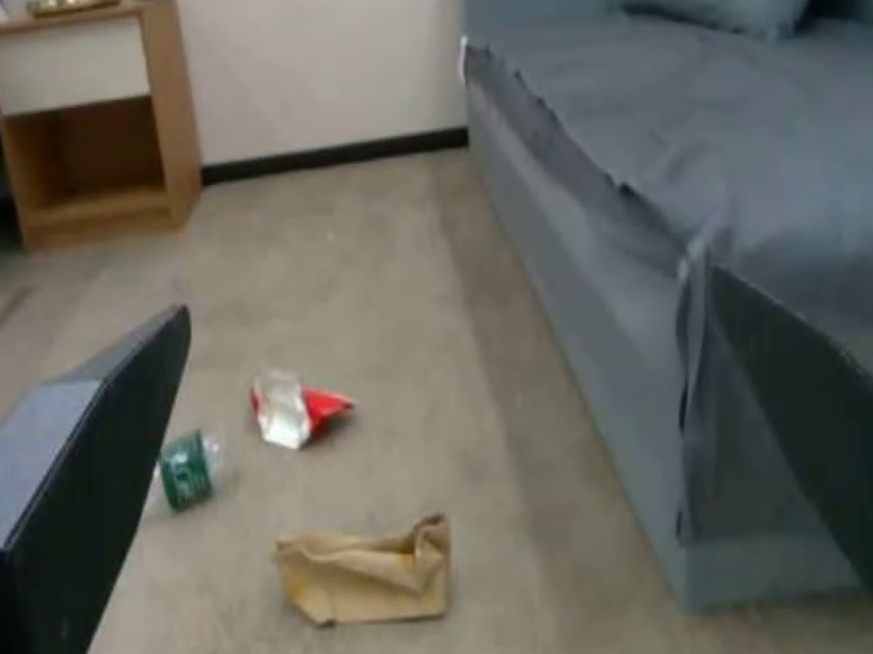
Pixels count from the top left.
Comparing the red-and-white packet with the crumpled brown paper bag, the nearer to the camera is the crumpled brown paper bag.
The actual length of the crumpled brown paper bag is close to 177 mm.
